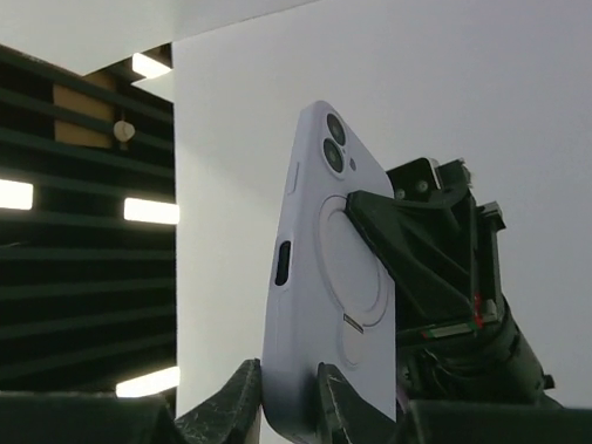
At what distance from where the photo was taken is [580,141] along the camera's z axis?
2.046 feet

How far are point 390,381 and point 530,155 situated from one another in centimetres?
56.1

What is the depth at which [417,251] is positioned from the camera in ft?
0.766

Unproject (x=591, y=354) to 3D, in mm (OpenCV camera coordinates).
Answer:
(387, 174, 604)

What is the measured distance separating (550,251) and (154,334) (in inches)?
89.69

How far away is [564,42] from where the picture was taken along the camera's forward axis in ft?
2.096

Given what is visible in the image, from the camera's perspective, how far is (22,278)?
1827 mm

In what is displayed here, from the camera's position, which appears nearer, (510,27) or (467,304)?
(467,304)

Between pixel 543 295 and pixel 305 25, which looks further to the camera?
pixel 305 25

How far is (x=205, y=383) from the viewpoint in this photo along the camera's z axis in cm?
82.8

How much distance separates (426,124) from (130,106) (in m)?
1.455

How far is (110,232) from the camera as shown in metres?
2.098

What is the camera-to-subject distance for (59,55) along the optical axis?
871mm

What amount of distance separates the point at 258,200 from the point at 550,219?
1.479ft

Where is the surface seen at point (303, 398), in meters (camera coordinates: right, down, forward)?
(0.002, 0.056, 0.147)

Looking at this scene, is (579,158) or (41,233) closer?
(579,158)

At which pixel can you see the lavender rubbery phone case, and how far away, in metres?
(315, 292), 0.170 metres

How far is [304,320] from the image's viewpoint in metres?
0.160
